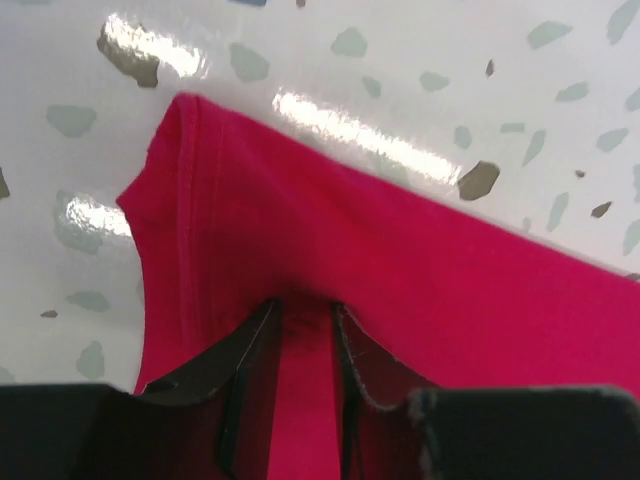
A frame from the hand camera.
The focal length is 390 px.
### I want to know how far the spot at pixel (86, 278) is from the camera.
136 mm

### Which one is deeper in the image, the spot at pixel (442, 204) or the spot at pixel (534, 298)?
the spot at pixel (534, 298)

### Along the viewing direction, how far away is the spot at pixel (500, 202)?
162 mm

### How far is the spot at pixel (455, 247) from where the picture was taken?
158 mm

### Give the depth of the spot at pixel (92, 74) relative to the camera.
116 mm

